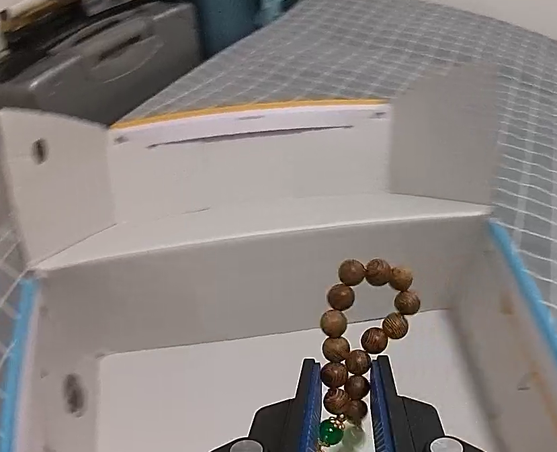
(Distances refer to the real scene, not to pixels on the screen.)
The distance of the spot at [312, 109] from the spot at [275, 260] is about 0.261 meters.
Looking through the camera, the spot at [554, 123] is about 0.648 meters away.
The distance between the lens and the spot at [312, 434] is 0.085 meters.
